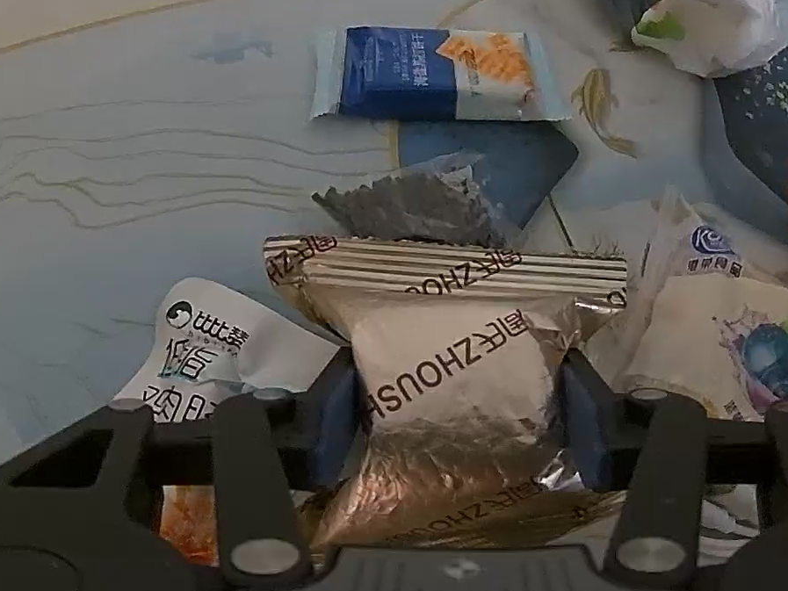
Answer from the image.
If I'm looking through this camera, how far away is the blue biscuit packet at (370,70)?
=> About 0.247 m.
